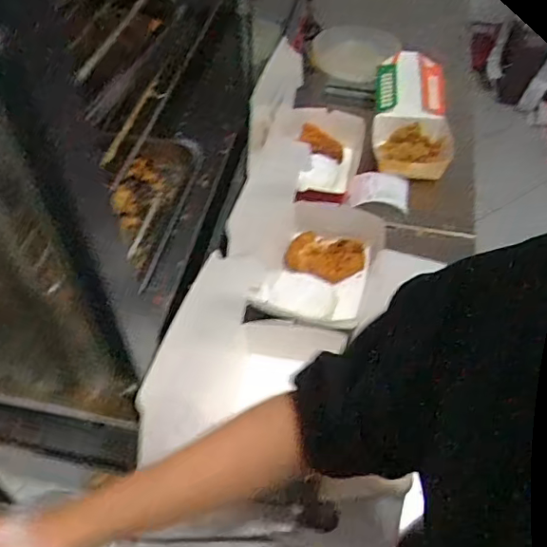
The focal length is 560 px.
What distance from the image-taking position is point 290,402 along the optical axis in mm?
452

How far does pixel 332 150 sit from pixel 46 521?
657mm

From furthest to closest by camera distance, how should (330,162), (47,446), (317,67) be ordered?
(317,67) → (330,162) → (47,446)

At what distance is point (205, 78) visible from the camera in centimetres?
77.1

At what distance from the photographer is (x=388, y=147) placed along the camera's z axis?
0.87m

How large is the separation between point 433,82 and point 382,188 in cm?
22.1

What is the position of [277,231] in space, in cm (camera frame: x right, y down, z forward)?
(0.6, -5.9, 78.5)

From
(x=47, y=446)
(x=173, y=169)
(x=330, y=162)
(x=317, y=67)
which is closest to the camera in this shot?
(x=47, y=446)

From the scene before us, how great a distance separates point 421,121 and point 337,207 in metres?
0.24

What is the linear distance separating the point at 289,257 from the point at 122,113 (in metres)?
0.27

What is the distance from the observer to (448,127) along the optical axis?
86.8 centimetres

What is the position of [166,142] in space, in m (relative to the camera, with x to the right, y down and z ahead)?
(-0.125, -0.153, 0.656)

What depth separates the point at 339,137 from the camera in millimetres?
904

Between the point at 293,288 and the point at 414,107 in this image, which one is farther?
the point at 414,107

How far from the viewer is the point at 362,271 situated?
729mm

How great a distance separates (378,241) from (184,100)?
12.99 inches

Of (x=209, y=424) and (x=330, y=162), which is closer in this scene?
(x=209, y=424)

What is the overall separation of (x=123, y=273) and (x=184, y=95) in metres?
0.30

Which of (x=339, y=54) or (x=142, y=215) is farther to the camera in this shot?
(x=339, y=54)

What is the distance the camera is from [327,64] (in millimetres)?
970

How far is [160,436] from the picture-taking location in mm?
636

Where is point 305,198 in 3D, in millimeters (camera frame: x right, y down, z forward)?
(43, -102, 759)

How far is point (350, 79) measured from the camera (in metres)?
0.99
